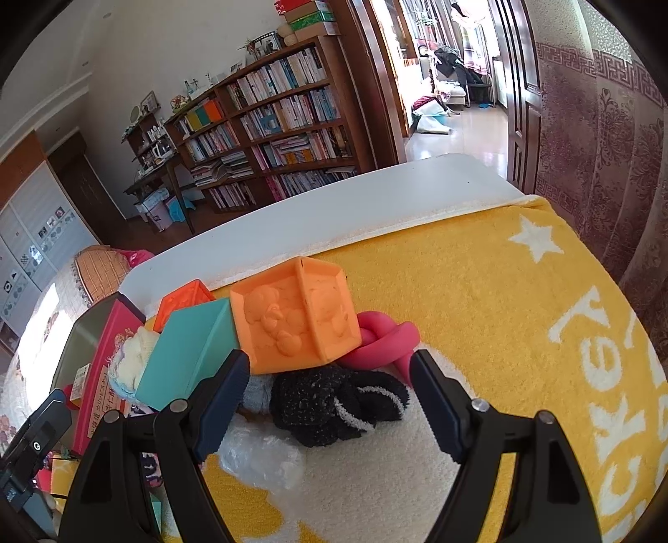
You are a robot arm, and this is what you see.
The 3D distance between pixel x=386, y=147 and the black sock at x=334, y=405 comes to 161 cm.
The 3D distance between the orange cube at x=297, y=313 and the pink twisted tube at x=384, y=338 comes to 6 cm.
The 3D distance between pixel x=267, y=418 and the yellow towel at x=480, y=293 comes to 18 cm.
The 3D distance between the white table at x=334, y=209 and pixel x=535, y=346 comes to 29 cm.
